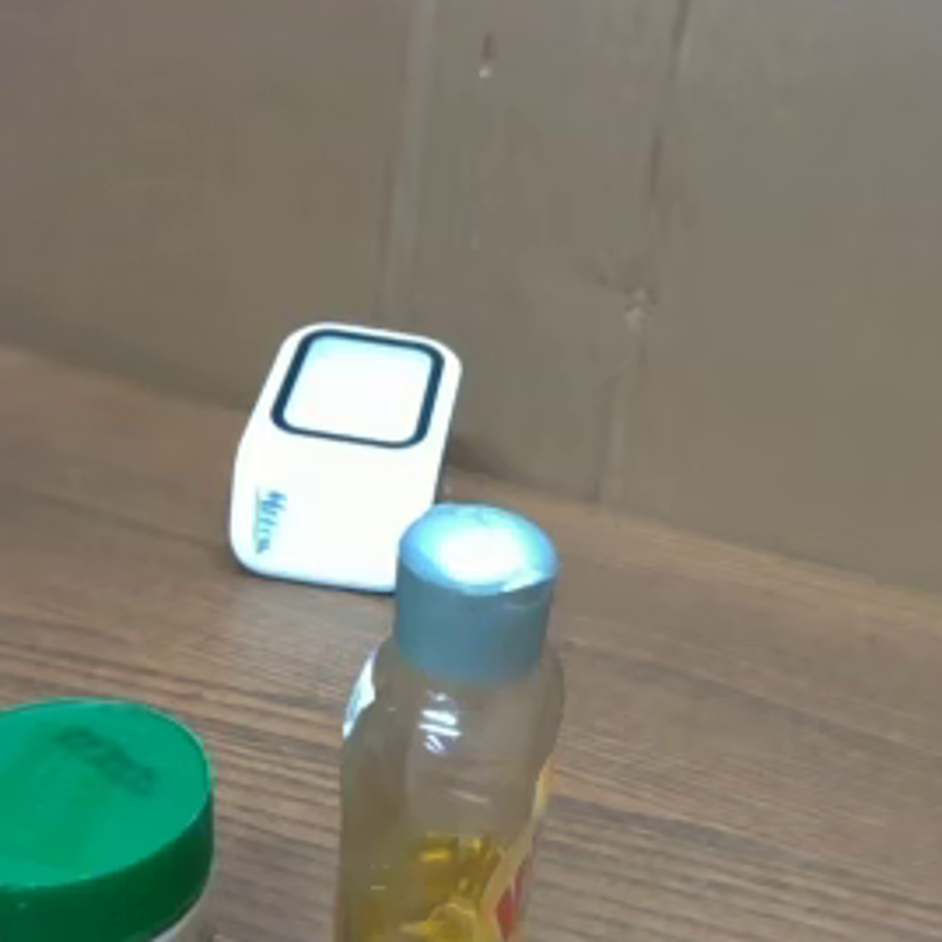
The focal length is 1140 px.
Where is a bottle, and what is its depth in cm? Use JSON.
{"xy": [460, 695], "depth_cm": 21.7}
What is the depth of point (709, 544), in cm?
63.4
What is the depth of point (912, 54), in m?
0.533
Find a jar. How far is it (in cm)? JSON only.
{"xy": [54, 810], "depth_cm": 24.6}
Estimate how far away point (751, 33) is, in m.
0.550
